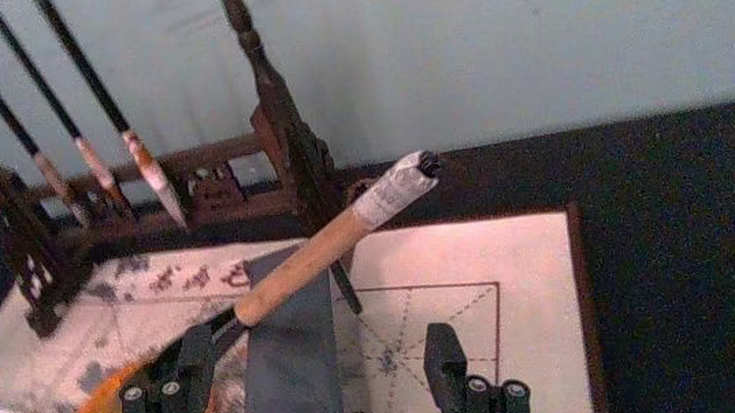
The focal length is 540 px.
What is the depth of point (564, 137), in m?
0.380
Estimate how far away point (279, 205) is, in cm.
34.9
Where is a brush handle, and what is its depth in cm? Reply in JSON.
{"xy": [312, 255], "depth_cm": 21.9}
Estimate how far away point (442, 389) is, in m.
0.145
